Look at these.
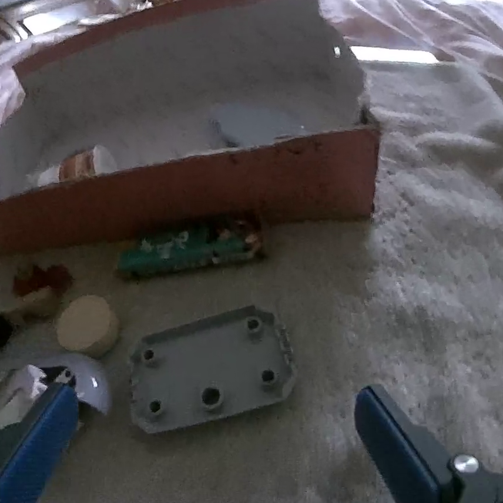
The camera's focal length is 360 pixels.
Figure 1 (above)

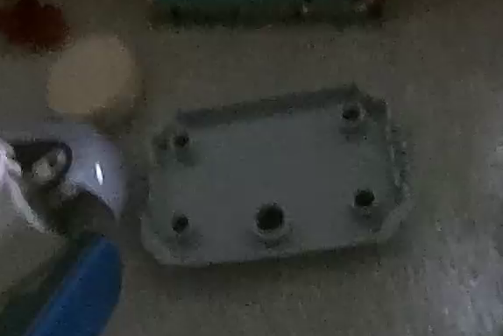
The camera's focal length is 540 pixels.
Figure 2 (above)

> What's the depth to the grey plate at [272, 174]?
I'd estimate 5.4 inches.
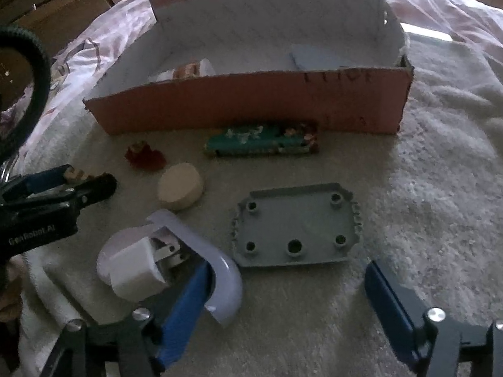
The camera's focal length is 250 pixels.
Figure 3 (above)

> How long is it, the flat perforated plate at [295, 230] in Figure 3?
2.7 inches, roughly.
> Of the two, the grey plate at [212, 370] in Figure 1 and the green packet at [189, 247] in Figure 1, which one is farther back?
The green packet is the more distant one.
